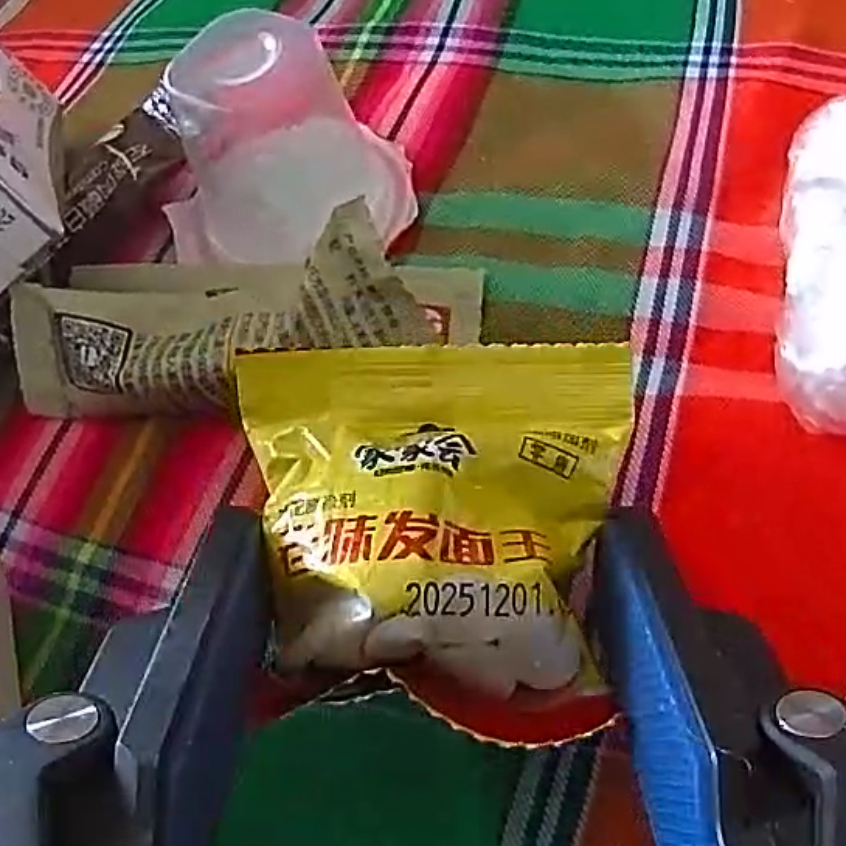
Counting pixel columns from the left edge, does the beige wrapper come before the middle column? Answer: Yes
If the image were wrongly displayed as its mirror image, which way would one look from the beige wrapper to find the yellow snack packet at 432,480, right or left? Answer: Left
